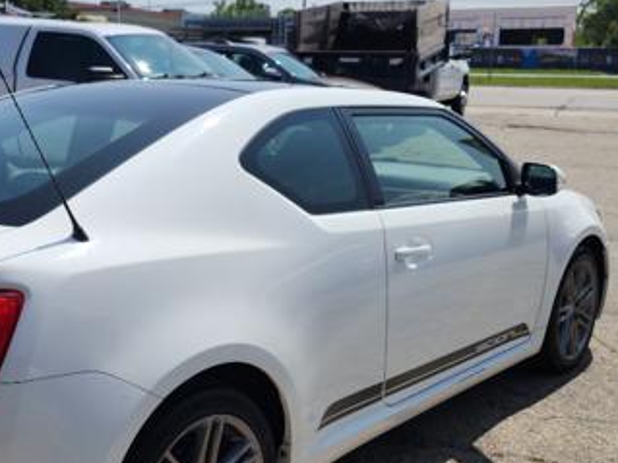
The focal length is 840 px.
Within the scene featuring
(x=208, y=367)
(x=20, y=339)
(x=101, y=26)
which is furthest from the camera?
(x=101, y=26)

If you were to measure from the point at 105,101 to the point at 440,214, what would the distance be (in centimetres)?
141

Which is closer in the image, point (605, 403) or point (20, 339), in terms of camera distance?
point (20, 339)

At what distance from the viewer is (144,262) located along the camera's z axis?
2.22 meters

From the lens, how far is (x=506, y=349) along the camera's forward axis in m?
4.08

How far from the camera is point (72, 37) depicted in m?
8.68

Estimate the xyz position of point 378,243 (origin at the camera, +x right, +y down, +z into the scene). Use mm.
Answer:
(243, 41, 3065)

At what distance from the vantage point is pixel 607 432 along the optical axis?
13.4 feet

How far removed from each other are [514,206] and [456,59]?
18832mm

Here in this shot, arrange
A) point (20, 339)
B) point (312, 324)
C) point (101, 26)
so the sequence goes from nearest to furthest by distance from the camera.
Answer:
point (20, 339), point (312, 324), point (101, 26)

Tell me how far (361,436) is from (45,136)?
5.10 ft

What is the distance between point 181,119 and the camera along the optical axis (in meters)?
2.73

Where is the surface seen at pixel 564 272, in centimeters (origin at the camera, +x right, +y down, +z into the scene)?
(130, 21, 453)

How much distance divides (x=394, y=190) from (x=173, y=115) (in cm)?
102

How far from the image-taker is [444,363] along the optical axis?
3.57m

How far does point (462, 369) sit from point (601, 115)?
2187 centimetres

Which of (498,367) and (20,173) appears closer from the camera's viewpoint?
(20,173)

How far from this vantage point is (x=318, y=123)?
313cm

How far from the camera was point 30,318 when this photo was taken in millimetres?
1939

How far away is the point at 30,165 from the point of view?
98.5 inches

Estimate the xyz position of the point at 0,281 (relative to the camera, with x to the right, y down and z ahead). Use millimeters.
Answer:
(-731, 120, 1926)

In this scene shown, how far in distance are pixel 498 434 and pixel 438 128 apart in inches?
56.3

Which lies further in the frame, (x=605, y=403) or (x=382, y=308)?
(x=605, y=403)
